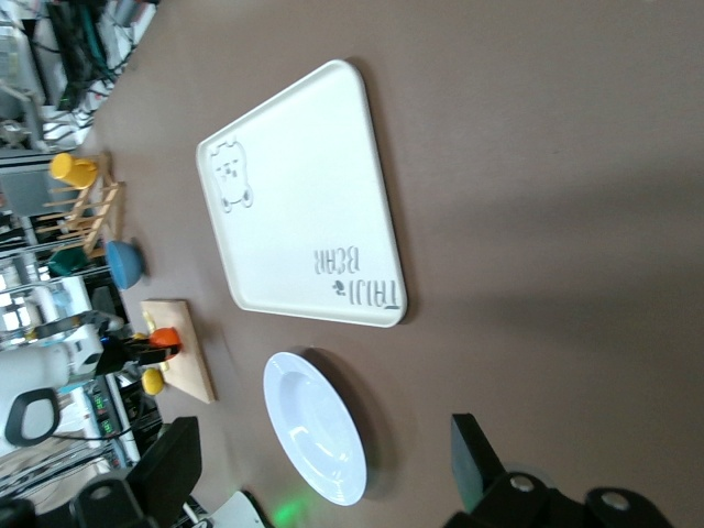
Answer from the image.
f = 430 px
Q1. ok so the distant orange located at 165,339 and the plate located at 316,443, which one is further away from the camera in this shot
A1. the distant orange

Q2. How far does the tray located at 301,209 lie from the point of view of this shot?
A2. ~51.2 cm

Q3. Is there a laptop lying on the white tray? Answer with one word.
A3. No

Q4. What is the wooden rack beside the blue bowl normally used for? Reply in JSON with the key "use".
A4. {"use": "holding dishes while they dry"}

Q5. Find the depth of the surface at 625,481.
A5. ~30.7 cm

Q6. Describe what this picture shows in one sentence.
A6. A white tray with a cartoon animal on it and a white plate lie on a brown tabletop, with a wooden rack, a blue bowl, a cutting board and a robot arm off to the side.

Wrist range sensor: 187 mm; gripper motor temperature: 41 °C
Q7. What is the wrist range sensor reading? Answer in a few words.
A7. 187 mm

